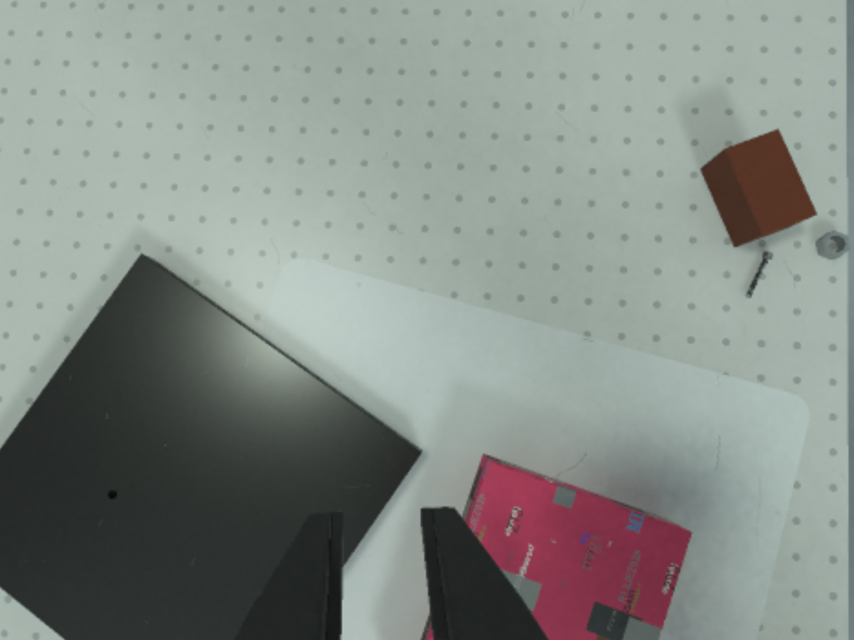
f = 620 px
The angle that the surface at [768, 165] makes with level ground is 0°.
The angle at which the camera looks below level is 84°.
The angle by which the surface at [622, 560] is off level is 0°.
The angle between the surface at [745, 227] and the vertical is 0°.
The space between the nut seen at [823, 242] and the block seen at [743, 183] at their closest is 1.7cm.
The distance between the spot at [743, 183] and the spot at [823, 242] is 6.1cm.
